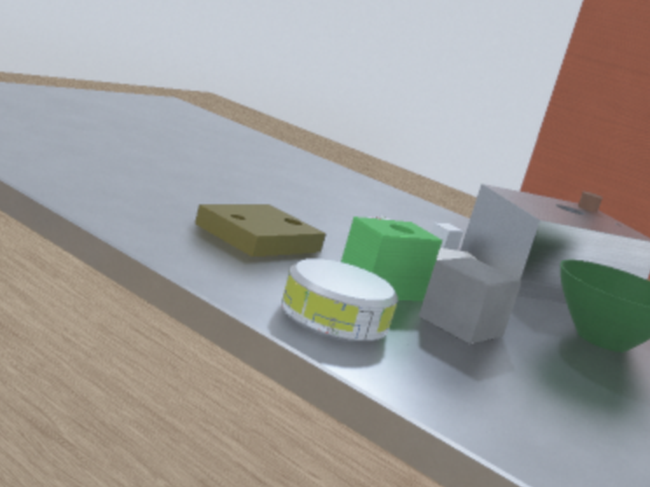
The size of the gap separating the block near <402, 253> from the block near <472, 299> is 1 in.
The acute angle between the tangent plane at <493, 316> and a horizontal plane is 90 degrees.
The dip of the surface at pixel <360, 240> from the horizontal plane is 90 degrees.
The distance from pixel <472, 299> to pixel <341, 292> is 5 in.
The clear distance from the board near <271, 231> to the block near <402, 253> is 2 in.
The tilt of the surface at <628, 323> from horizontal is 59 degrees.
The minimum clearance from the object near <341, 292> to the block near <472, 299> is 2 in.
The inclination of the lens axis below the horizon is 16 degrees.
